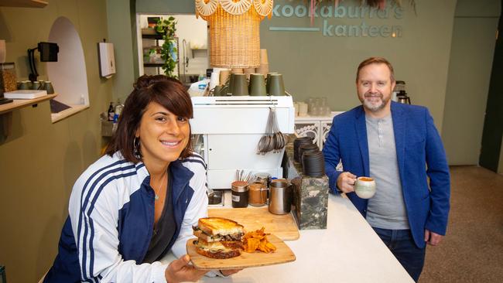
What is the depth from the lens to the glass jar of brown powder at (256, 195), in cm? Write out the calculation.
Edges: (258, 181), (258, 206)
Physical span across the view ≈ 13.5 cm
Span in pixels = 206 - 181 = 25 px
Focal length ≈ 390 px
Depth = focal length · physical span / span in pixels = 390 · 13.5 / 25 = 210.6 cm
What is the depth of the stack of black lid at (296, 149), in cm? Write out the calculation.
Edges: (310, 137), (293, 160)
Physical span across the view ≈ 15.8 cm
Span in pixels = √((310 - 293)² + (160 - 137)²) = 29 px
Depth = focal length · physical span / span in pixels = 390 · 15.8 / 29 = 212.5 cm
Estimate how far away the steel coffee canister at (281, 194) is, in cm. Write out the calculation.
Edges: (280, 179), (279, 215)
Physical span across the view ≈ 18.5 cm
Span in pixels = √((280 - 279)² + (215 - 179)²) = 36 px
Depth = focal length · physical span / span in pixels = 390 · 18.5 / 36 = 200.4 cm
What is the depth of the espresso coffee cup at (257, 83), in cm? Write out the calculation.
Edges: (257, 73), (257, 96)
Physical span across the view ≈ 13.2 cm
Span in pixels = 96 - 73 = 23 px
Depth = focal length · physical span / span in pixels = 390 · 13.2 / 23 = 223.8 cm
